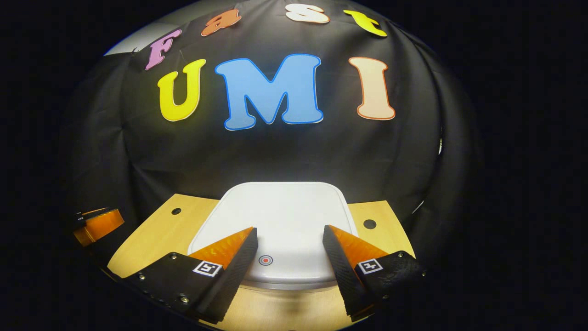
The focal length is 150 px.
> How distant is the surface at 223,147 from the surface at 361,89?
21.2 inches
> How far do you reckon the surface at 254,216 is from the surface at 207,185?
19.3 inches
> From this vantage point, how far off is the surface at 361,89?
15.3 inches
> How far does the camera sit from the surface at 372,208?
21.7 inches
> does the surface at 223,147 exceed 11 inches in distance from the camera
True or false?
True
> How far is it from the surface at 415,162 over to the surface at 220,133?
32.1 inches
